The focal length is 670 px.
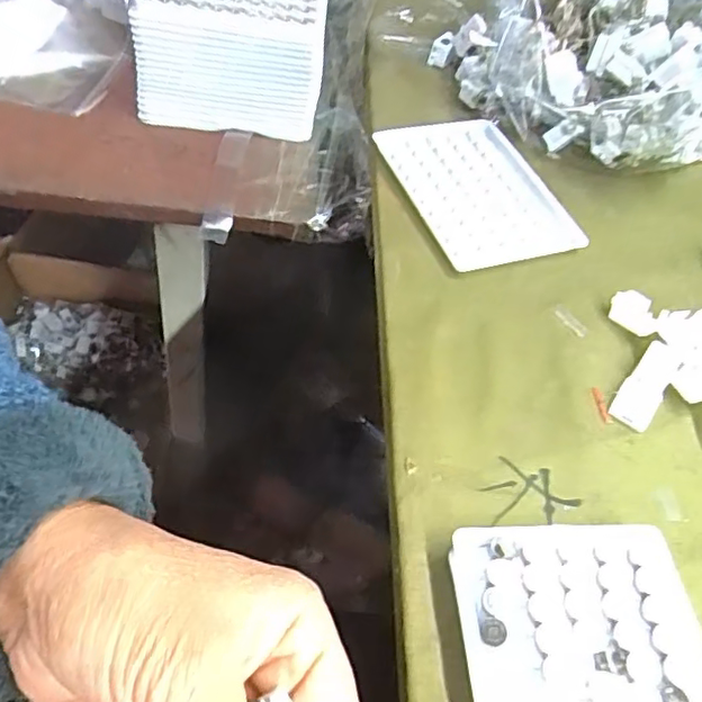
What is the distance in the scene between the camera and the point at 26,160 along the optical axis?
456 millimetres

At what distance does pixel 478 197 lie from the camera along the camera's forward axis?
437mm

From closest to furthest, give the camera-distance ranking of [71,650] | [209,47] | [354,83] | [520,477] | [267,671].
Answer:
[71,650] → [267,671] → [520,477] → [209,47] → [354,83]

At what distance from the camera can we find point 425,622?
0.876 feet

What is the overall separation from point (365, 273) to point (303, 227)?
0.774 metres

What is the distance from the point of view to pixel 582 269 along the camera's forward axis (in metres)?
0.406

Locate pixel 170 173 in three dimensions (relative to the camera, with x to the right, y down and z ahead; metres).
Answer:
(-0.125, -0.123, 0.464)

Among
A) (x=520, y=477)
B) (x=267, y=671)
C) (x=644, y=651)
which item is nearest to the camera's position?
(x=267, y=671)

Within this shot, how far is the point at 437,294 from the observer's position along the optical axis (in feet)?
1.226

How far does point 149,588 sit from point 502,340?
9.22 inches

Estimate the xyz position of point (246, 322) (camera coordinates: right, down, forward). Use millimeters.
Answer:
(-204, -56, 1316)

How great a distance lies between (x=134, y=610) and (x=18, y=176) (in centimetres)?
35.8

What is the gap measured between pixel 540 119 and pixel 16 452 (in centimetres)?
39.3

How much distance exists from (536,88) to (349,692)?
0.370 m

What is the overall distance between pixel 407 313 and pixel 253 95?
0.732 ft

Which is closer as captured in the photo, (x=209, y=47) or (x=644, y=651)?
(x=644, y=651)

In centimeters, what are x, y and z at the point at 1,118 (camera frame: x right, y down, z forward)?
(-24.9, -16.6, 47.8)

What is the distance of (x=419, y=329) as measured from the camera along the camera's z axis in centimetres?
35.8

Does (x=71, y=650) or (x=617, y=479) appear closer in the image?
(x=71, y=650)

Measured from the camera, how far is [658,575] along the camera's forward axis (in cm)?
28.0

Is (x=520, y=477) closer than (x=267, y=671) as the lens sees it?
No

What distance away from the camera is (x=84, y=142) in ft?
1.571

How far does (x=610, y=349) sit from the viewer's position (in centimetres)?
37.2
